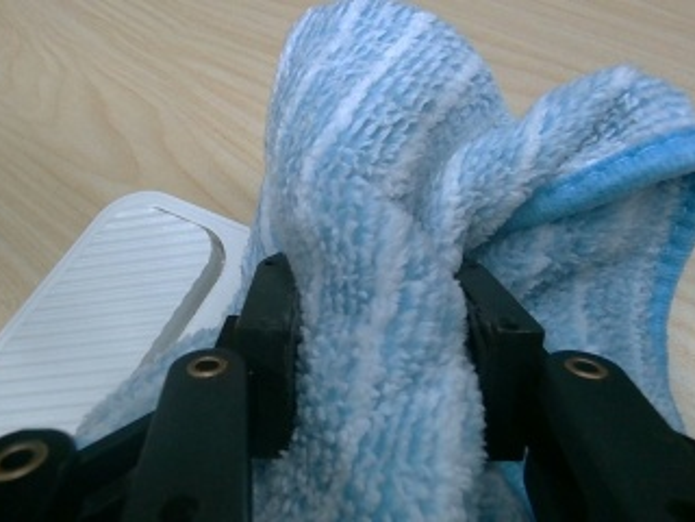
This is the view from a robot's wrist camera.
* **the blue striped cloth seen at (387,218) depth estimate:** 7.2 centimetres
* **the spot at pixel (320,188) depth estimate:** 7.5 centimetres
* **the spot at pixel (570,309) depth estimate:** 9.8 centimetres
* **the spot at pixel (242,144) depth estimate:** 17.1 centimetres
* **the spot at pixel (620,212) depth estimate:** 8.8 centimetres
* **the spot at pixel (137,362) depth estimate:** 13.1 centimetres
